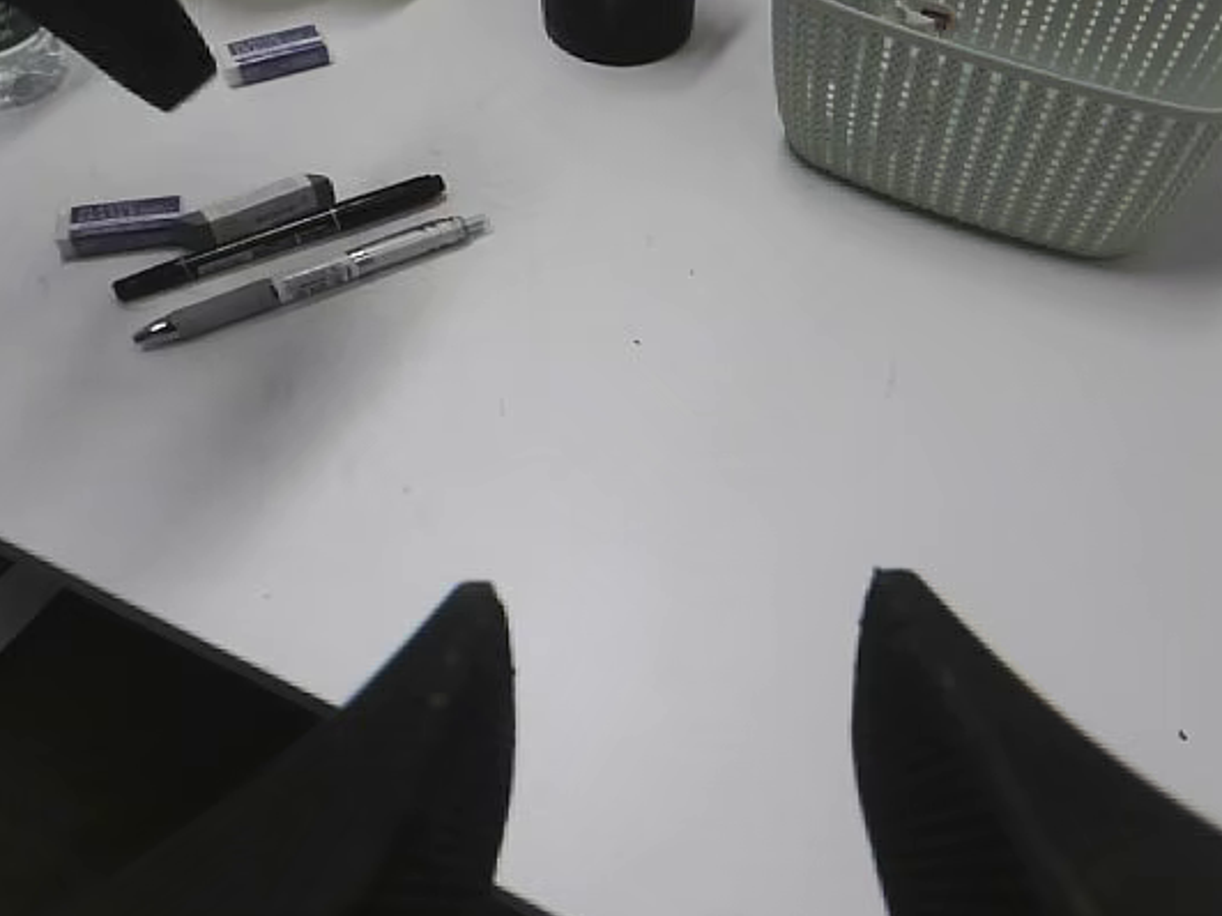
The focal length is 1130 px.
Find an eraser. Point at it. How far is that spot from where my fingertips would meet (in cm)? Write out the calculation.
Where the fingertips would meet: pixel (691, 666), depth ~ 12.1 cm
Eraser: pixel (127, 224), depth ~ 46.0 cm
Ahead = object depth - fingertip depth = 46.0 - 12.1 = 33.9 cm
Right of the fingertips ~ -23.1 cm
Down from the fingertips ~ -10.8 cm
Distance = sqrt(ahead**2 + right**2 + down**2) = sqrt(33.9**2 + (-23.1)**2 + (-10.8)**2) = 42.4 cm
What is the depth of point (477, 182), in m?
0.503
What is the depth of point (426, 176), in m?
0.495
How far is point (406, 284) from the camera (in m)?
0.462
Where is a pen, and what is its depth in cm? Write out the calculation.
Location: (383, 254)
Opposite edges: (137, 340), (485, 221)
Size in pixels = sqrt((485 - 137)**2 + (340 - 221)**2) = 368 px
Actual size ~ 14.4 cm
Distance = focal length * actual size / size in pixels = 1130 * 14.4 / 368 = 44.2 cm
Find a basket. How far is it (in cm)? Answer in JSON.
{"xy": [1022, 79], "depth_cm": 42.9}
